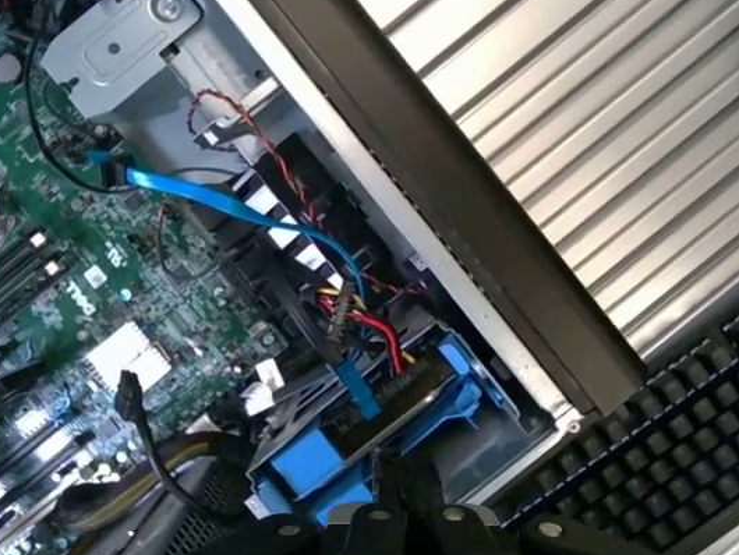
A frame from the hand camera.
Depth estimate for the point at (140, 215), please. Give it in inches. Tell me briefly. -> From the viewpoint of this photo, the point at (140, 215) is 14.7 inches away.
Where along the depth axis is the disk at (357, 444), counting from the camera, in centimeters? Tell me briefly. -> The camera is separated from the disk at (357, 444) by 25.2 centimeters.
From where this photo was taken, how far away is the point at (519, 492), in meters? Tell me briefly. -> The point at (519, 492) is at a depth of 0.385 meters.
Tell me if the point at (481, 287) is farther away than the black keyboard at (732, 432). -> no
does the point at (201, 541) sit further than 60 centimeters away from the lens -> no
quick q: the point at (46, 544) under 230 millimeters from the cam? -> no
